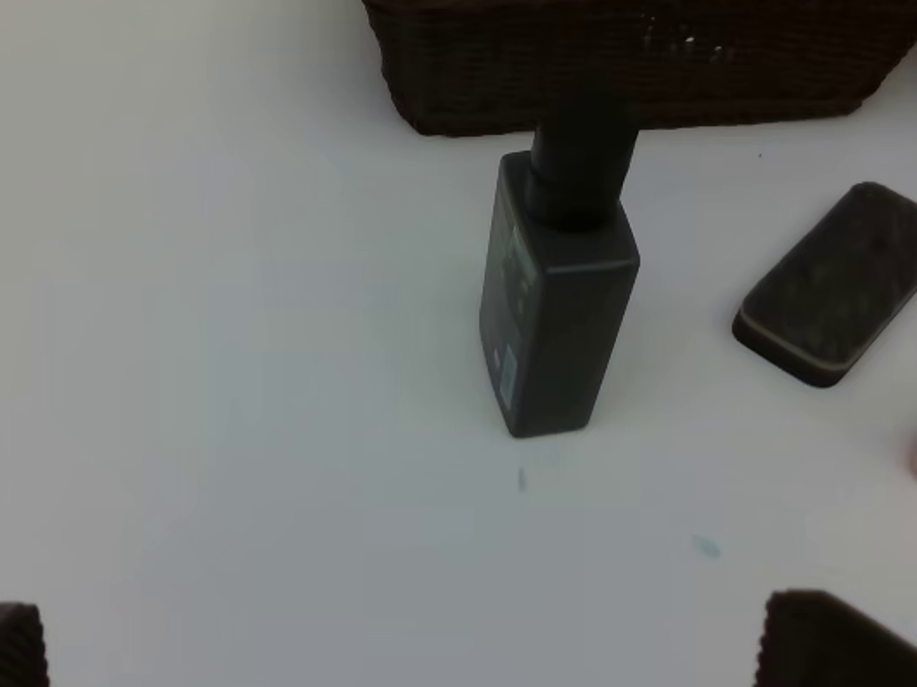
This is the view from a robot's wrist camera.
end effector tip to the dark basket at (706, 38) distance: 411 mm.
